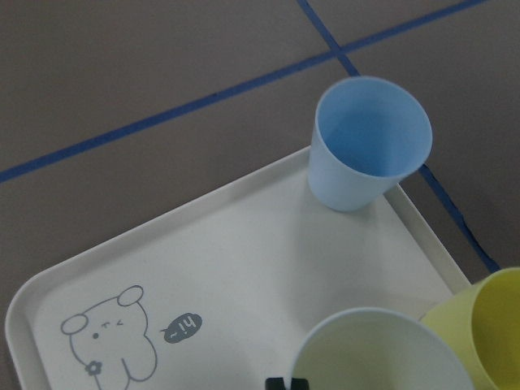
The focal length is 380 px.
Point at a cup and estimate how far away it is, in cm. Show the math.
Pixel: (372, 129)
Opposite edges: (309, 172), (415, 99)
Apparent span = sqrt((415 - 309)**2 + (172 - 99)**2) = 129 px
Real span ~ 9.0 cm
Distance from the camera = focal length * real span / apparent span = 380 * 9.0 / 129 = 26.5 cm
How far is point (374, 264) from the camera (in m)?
0.296
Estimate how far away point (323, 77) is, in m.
0.366
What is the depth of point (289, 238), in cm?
29.9
